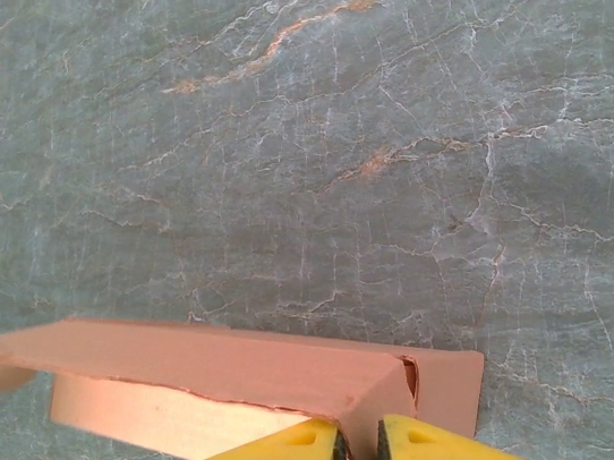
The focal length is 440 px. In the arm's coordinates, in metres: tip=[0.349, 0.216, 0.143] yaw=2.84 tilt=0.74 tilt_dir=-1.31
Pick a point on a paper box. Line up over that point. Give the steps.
Paper box: at (350, 384)
Spot straight below the gripper: (363, 434)
Error right in the picture ~ -0.003 m
Error up in the picture ~ 0.011 m
Picture right, in the arm's axes = (cos(yaw), sin(yaw)) = (cos(2.84), sin(2.84)) = (-0.955, 0.297)
Picture up, in the arm's axes = (-sin(yaw), cos(yaw)) = (-0.297, -0.955)
Move = error right * picture right + error up * picture up = -0.003 * (-0.955, 0.297) + 0.011 * (-0.297, -0.955) = (0.000, -0.011) m
Goal = tip + move = (0.349, 0.216) + (0.000, -0.011) = (0.349, 0.205) m
Distance to move = sqrt(0.000**2 + (-0.011)**2) = 0.011 m
Already lined up (within 0.02 m)? 0.011 < 0.02, so yes
